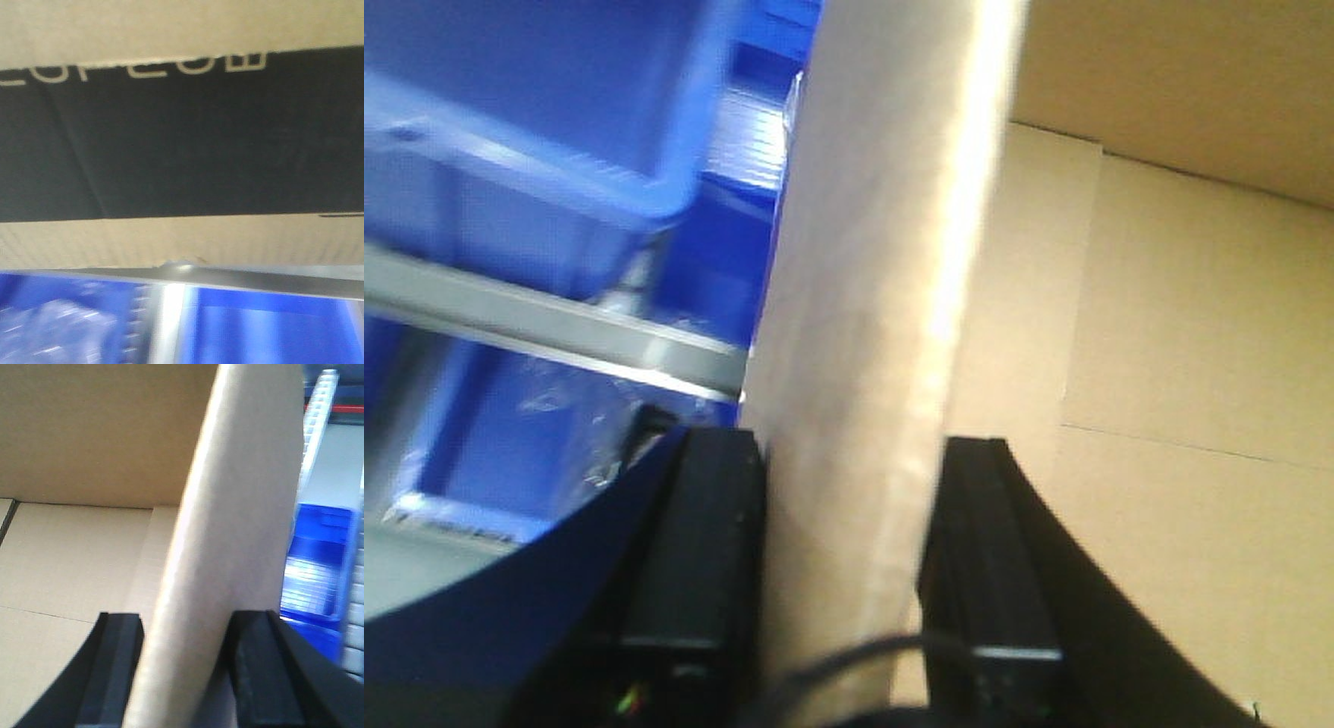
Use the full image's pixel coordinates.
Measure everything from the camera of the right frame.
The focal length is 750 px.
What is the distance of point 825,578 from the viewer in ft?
0.273

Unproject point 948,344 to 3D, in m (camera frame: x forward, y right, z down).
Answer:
(0.078, 0.012, 0.001)

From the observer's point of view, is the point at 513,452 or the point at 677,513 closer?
the point at 677,513

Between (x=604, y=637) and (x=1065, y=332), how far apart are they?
11.55 inches

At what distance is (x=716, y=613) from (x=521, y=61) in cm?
56.4

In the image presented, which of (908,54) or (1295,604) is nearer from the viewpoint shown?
(908,54)

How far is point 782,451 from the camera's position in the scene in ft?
0.343

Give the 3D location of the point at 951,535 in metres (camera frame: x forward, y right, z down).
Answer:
(0.091, 0.015, 0.025)

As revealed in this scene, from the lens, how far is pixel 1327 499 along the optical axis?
1.199 ft

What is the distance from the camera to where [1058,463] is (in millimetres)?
336

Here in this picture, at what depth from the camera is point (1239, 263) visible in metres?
0.360

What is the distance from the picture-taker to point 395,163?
13.44 inches

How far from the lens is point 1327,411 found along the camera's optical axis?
14.47 inches

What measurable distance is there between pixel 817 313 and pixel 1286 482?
0.345m

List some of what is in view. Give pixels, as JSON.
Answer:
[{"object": "grey metal rail", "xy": [546, 325]}]

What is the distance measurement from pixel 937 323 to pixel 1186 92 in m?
0.281

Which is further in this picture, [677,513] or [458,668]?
[677,513]

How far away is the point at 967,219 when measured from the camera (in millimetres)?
79
